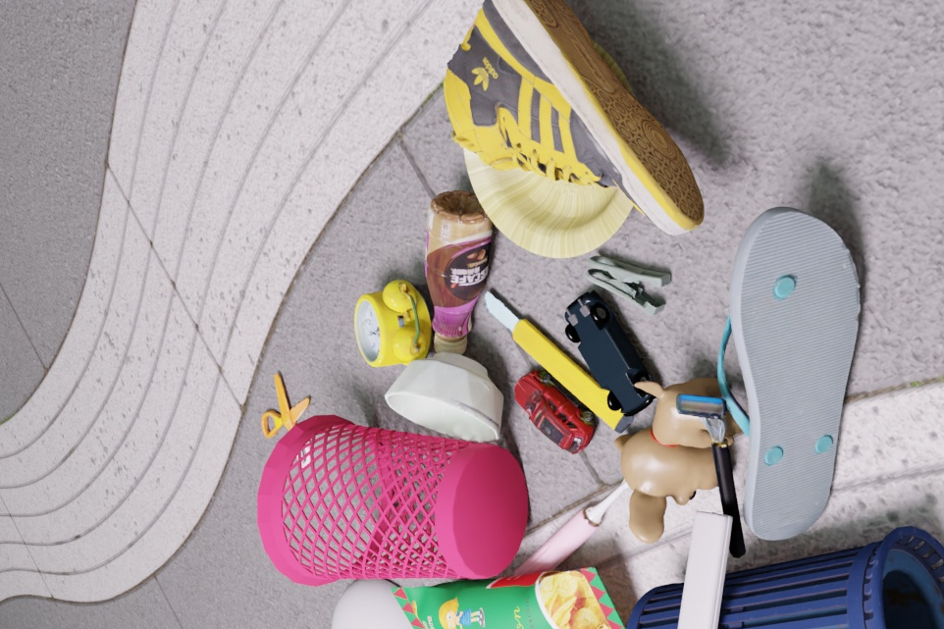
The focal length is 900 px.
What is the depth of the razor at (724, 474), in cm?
68.3
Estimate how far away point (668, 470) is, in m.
0.680
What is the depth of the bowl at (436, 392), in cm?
88.0
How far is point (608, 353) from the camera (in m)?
0.762
